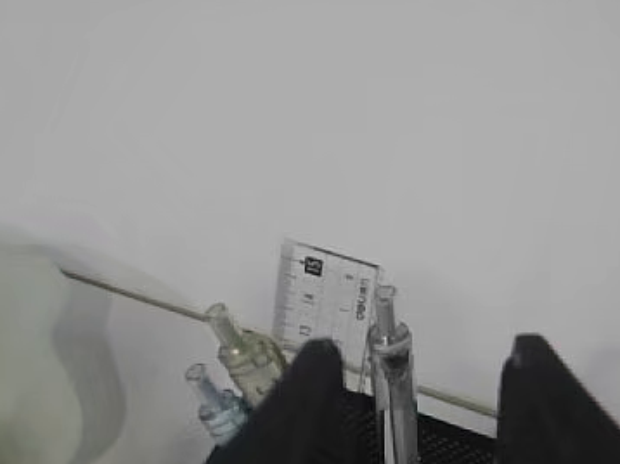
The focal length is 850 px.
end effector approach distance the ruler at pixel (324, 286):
10.0 centimetres
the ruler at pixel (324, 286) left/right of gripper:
Left
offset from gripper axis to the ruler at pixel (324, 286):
Left: 2.4 centimetres, down: 4.9 centimetres
